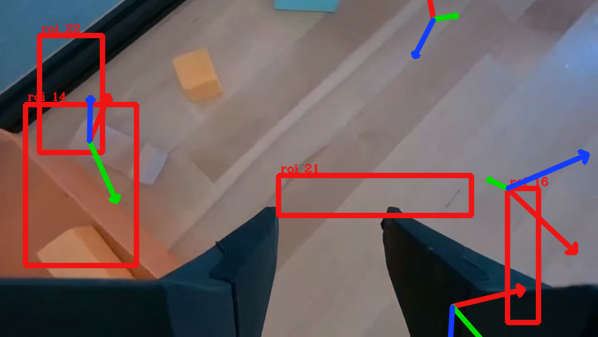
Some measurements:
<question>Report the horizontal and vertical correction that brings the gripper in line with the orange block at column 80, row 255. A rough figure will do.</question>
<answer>Correction is 0.17 m to the left and 0.08 m down.</answer>
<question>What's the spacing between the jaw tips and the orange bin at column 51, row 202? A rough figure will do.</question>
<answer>That's about 0.27 m.</answer>
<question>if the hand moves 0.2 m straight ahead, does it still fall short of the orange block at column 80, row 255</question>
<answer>No.</answer>
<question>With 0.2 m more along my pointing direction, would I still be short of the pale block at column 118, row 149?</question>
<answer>No.</answer>
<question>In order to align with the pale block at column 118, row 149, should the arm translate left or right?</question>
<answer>Left, I think.</answer>
